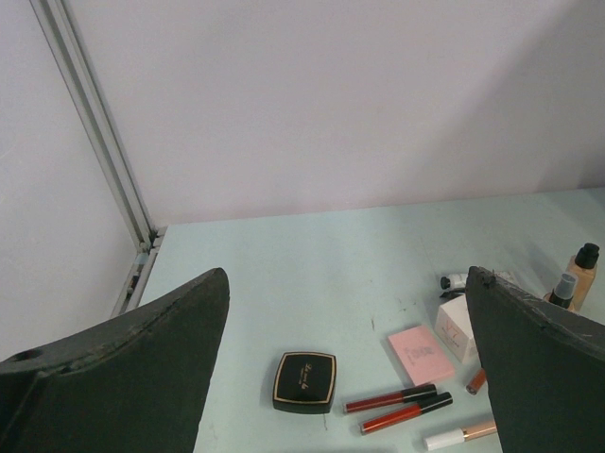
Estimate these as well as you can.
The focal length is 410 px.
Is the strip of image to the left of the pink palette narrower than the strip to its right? No.
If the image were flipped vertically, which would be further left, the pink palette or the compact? The compact.
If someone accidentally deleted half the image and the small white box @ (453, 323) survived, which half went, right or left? Left.
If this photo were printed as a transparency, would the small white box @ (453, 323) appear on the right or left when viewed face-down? Left.
